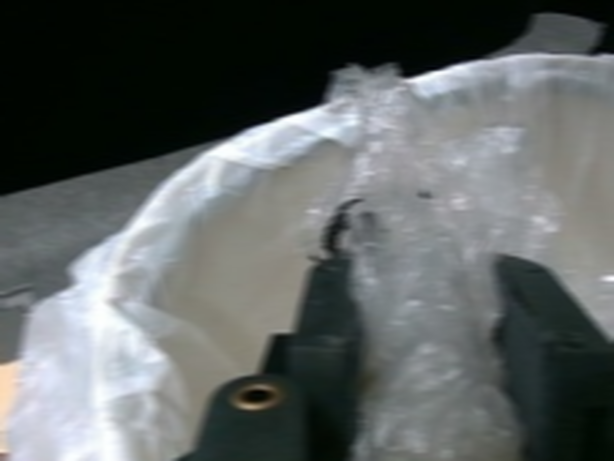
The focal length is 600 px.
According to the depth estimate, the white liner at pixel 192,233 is 16.7 centimeters from the camera.
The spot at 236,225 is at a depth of 18.4 centimeters.
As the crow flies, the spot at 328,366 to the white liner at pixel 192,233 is 9.9 centimeters.
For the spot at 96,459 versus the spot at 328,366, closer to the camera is the spot at 328,366.
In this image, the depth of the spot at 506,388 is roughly 8.2 centimeters.
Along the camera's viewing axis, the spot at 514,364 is 7.9 centimeters out.
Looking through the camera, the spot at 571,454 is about 7.1 centimeters away.
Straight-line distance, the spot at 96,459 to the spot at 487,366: 8.1 centimeters.
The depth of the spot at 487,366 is 8.3 centimeters.
